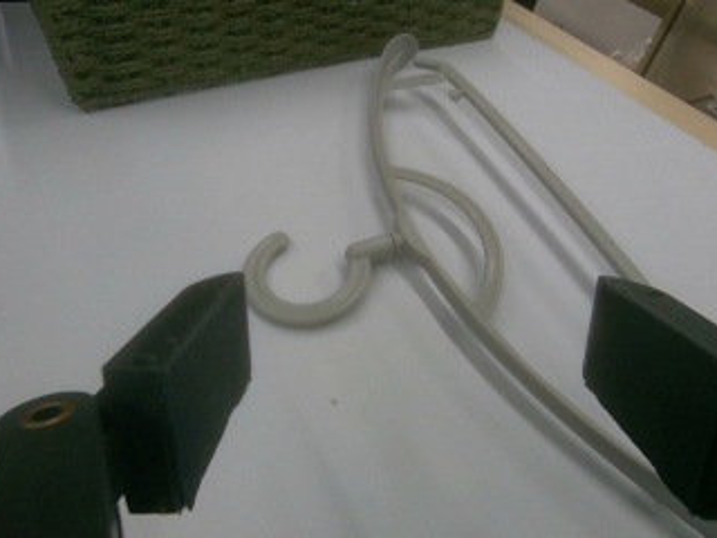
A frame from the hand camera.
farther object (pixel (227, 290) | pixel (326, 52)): pixel (326, 52)
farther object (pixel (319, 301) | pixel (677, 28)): pixel (677, 28)
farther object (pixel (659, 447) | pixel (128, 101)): pixel (128, 101)
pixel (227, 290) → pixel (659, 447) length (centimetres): 7.8
